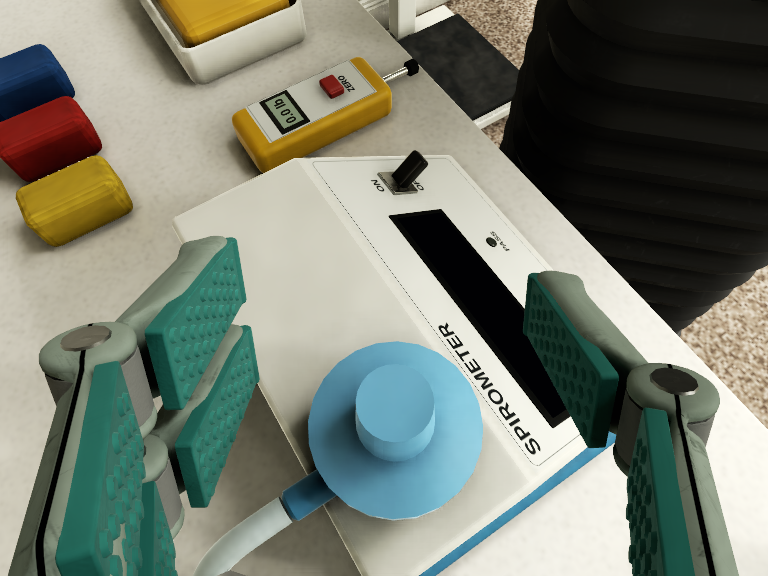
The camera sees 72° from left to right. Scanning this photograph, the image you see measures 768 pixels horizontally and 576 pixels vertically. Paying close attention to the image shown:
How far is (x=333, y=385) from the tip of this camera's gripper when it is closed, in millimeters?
85

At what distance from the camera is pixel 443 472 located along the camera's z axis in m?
0.194

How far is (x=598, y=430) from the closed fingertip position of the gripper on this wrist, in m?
0.053

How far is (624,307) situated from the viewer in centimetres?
38.2

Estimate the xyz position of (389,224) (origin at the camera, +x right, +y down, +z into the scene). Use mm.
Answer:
(3, -37, 307)

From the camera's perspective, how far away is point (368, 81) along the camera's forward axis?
1.457 ft

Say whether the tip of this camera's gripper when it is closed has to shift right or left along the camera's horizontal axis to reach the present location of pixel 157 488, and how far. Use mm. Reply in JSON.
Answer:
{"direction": "left", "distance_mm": 43}

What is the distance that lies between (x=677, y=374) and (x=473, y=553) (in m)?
0.261

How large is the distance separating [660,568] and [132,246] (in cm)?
42.5

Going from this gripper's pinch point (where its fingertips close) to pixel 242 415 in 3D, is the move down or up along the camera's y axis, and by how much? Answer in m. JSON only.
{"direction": "down", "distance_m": 0.021}

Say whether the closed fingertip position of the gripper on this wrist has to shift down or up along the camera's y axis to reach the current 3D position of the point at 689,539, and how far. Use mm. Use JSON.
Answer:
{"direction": "down", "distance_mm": 20}

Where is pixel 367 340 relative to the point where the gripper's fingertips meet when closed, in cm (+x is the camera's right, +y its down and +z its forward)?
(-0.9, 1.4, 12.6)

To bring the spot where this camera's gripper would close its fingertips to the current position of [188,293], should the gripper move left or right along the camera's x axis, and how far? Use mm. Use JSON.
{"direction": "left", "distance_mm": 40}

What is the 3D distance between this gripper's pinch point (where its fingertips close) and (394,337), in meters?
0.127

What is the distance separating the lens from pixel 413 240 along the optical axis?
0.306 m

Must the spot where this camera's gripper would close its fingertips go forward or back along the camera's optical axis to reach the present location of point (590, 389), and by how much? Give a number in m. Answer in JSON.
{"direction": "back", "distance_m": 0.029}

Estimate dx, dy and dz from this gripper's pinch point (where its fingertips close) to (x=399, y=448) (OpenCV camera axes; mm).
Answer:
(4, 42, 44)

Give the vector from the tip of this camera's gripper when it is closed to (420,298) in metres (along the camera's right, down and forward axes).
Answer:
(0.018, -0.006, 0.143)

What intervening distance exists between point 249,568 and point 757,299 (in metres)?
1.458

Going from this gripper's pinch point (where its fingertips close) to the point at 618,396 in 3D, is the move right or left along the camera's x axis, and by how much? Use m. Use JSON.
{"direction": "right", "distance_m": 0.046}
